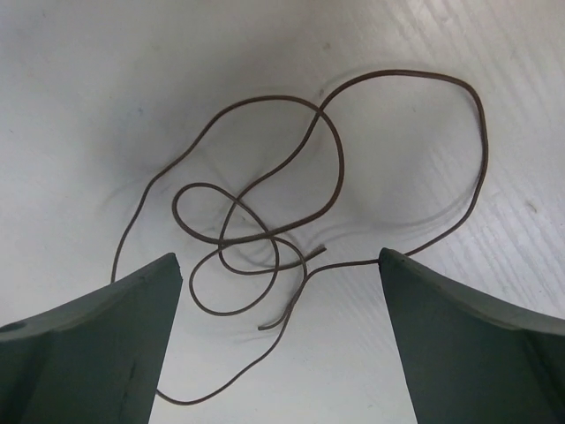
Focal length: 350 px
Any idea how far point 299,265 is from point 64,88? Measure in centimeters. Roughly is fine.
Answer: My estimate is 14 centimeters.
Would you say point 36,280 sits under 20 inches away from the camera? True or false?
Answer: true
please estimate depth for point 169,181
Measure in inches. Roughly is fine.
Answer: That's 7 inches.
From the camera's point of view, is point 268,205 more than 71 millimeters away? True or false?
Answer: true
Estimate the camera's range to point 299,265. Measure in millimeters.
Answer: Somewhere near 184 millimeters.
